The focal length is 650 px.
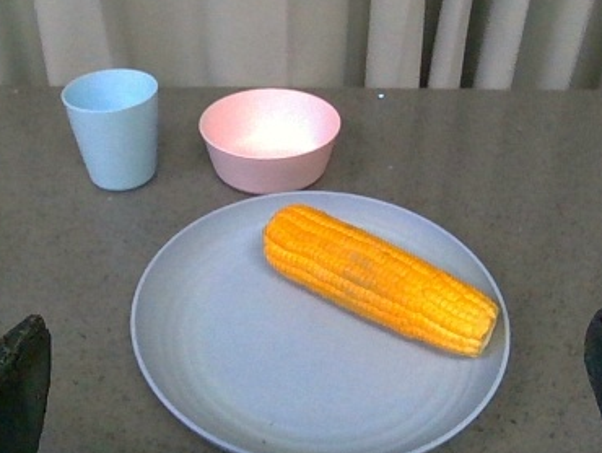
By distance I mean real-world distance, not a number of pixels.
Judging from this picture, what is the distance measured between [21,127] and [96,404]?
0.37 meters

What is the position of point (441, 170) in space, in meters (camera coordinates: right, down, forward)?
(0.125, -0.051, 0.586)

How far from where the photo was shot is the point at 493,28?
26.43 inches

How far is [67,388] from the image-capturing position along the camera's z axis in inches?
14.84

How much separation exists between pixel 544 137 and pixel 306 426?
416mm

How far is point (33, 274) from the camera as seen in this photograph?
457 millimetres

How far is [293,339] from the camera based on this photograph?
40.7 cm

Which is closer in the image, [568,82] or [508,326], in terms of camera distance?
[508,326]

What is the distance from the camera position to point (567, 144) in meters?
0.63

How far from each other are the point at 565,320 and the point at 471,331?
0.10m

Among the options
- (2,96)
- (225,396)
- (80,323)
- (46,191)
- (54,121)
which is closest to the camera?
(225,396)

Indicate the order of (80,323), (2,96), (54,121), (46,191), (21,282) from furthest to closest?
(2,96) → (54,121) → (46,191) → (21,282) → (80,323)

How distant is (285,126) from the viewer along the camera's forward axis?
0.60 meters

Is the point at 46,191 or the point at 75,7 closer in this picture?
the point at 46,191

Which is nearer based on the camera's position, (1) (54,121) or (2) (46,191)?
(2) (46,191)

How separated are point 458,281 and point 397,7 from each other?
1.168ft

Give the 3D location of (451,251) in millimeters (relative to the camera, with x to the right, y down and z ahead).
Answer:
(100, 16, 444)

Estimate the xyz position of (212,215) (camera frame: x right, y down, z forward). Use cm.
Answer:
(-6.4, -0.8, 46.6)

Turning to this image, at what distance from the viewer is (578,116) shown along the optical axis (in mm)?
681

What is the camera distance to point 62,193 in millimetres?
541

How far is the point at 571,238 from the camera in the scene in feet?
1.67

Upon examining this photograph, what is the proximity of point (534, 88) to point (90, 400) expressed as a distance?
0.59m

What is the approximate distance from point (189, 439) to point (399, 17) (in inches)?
18.56
